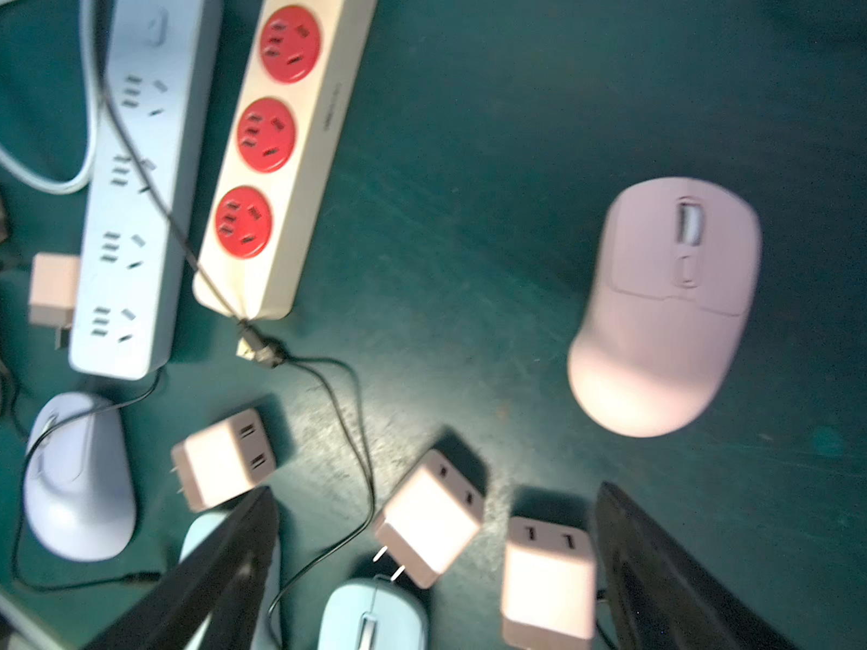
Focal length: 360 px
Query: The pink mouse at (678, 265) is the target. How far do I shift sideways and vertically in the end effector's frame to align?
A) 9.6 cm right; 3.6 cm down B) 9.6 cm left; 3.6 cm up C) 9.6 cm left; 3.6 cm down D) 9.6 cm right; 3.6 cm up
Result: D)
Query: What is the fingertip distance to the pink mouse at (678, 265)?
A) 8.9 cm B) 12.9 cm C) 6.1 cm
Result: B)
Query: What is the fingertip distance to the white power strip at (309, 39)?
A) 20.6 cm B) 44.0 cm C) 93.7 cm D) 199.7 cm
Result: A)
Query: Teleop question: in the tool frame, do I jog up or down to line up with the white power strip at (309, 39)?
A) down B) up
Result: B)
